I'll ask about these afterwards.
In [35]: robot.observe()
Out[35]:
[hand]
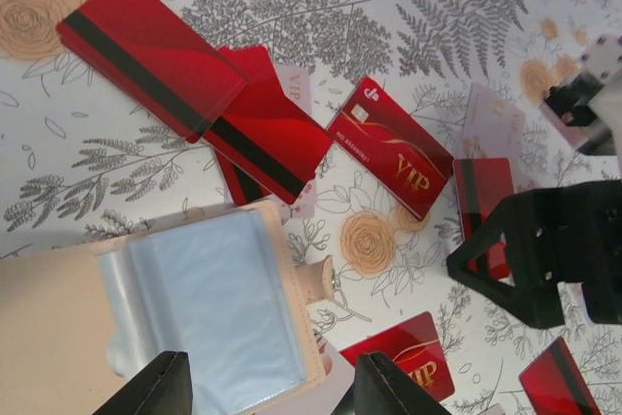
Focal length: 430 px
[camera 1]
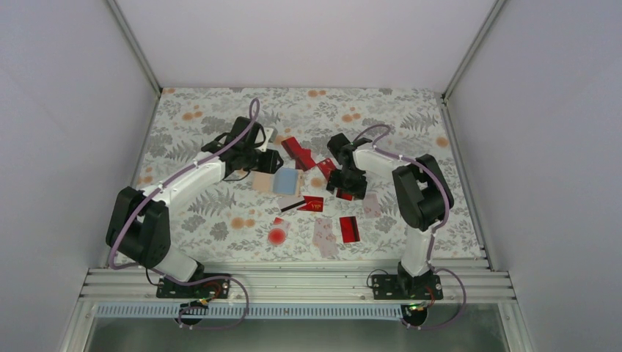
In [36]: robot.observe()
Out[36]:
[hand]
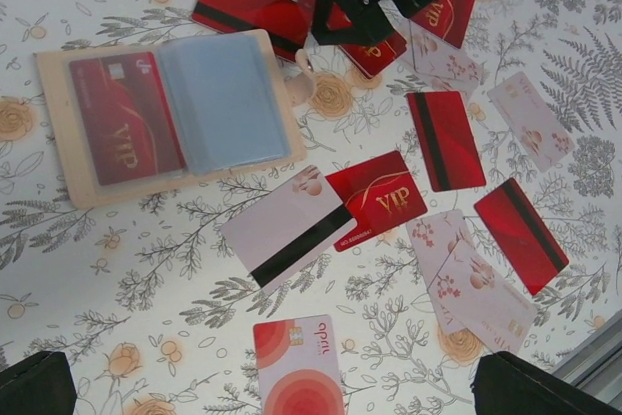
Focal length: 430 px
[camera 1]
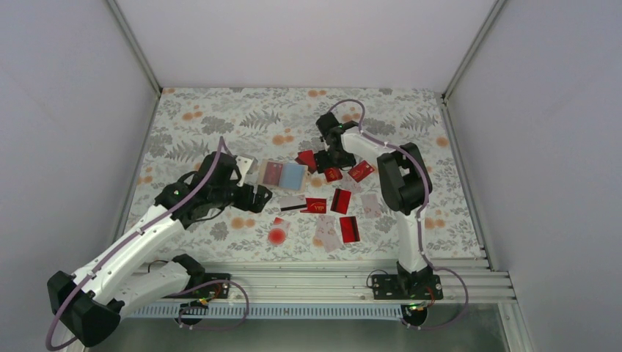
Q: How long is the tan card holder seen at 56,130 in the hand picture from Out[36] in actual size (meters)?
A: 0.158 meters
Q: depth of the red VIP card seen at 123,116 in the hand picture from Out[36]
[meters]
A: 0.276 meters
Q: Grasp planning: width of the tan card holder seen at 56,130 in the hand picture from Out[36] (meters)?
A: 0.100 meters
